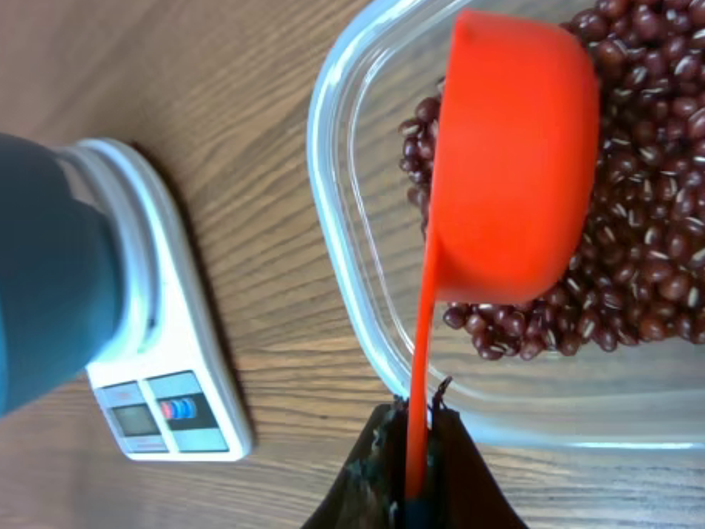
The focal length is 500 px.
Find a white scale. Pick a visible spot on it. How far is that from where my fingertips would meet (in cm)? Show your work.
Where the fingertips would meet: pixel (428, 433), depth ≈ 9.5 cm
White scale: pixel (158, 374), depth ≈ 31.7 cm
Ahead = object depth - fingertip depth = 31.7 - 9.5 = 22.2 cm
Right of the fingertips ≈ -17.2 cm
Down from the fingertips ≈ 4.5 cm
Straight-line distance = √(ahead² + right² + down²) = √(22.2² + (-17.2)² + 4.5²) = 28.4 cm
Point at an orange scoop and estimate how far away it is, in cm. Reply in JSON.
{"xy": [517, 141], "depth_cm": 9.4}
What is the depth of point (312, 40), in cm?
23.2
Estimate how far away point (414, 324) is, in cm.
14.7
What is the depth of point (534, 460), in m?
0.203
